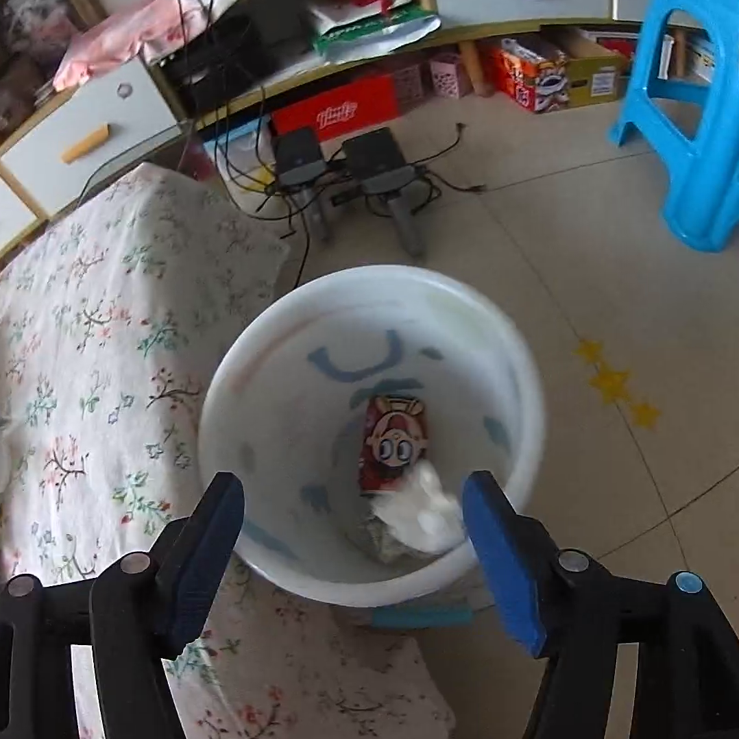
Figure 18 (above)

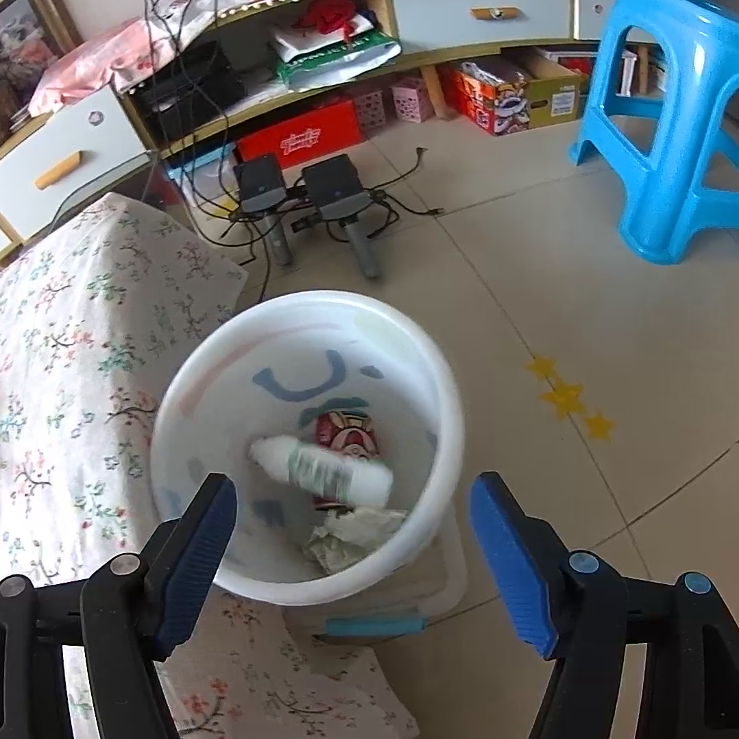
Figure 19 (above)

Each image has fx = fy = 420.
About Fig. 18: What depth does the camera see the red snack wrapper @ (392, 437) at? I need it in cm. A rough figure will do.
34 centimetres
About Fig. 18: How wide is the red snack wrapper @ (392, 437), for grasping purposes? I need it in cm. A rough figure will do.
5 centimetres
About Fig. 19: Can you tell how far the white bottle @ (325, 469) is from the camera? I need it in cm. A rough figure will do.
30 centimetres
